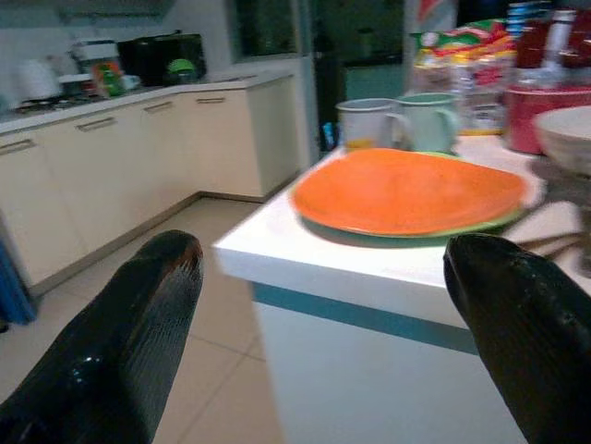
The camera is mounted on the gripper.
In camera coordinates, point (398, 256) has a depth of 0.31 m.
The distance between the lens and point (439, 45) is 0.66 m.
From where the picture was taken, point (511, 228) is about 0.33 m away.
